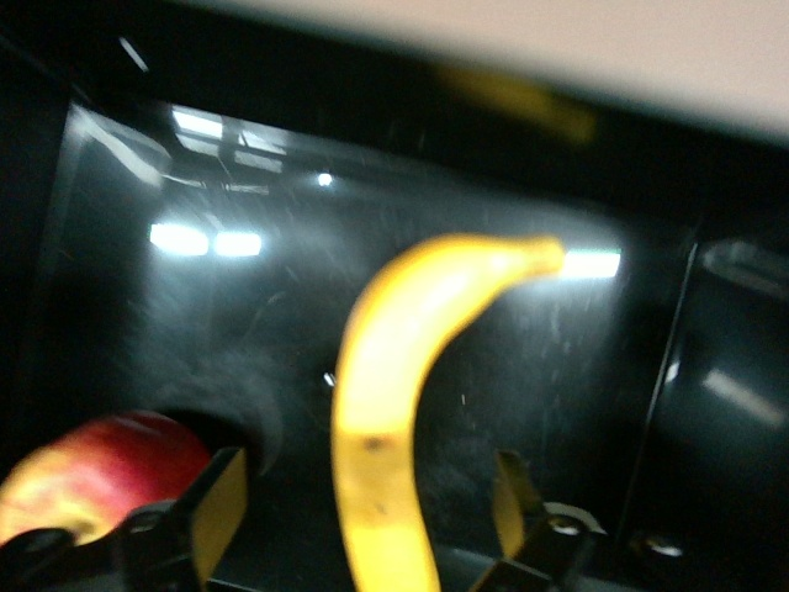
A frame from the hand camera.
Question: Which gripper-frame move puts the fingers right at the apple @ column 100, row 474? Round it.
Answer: 0.09 m to the left, then 0.00 m up, then 0.00 m forward

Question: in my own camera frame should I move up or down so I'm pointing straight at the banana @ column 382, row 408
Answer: up

